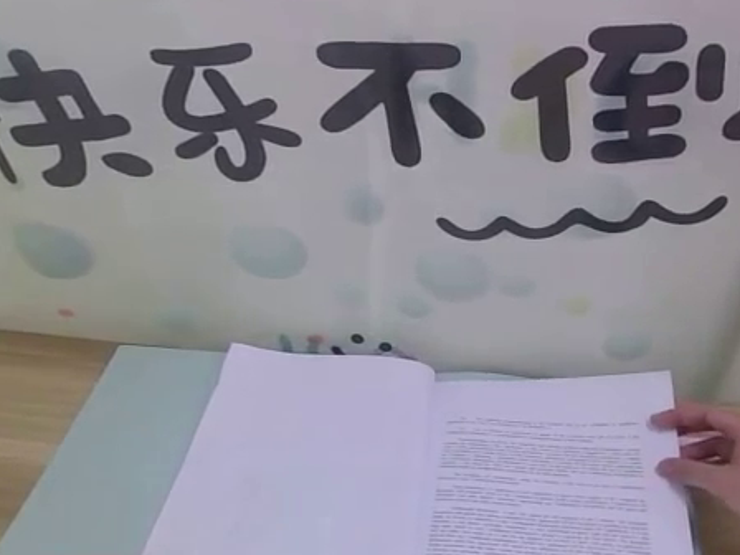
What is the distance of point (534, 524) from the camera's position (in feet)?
1.817

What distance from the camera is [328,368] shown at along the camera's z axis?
69.2cm

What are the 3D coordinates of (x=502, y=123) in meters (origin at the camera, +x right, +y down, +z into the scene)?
(0.088, -0.112, 0.518)

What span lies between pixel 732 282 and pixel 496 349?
200 mm

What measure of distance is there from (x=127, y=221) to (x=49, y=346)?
221 millimetres

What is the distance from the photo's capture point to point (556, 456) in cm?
60.4

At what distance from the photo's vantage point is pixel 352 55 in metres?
0.516

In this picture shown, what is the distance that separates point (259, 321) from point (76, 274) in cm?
15.8

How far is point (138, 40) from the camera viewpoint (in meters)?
0.521

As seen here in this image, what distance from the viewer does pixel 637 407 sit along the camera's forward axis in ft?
2.035

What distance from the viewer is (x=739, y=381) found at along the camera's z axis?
0.655 meters

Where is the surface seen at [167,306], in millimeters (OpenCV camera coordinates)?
(-177, 29, 712)

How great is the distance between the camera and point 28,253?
67.9 centimetres

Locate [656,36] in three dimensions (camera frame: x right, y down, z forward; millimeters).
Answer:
(169, -156, 455)

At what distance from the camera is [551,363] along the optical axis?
0.667 metres
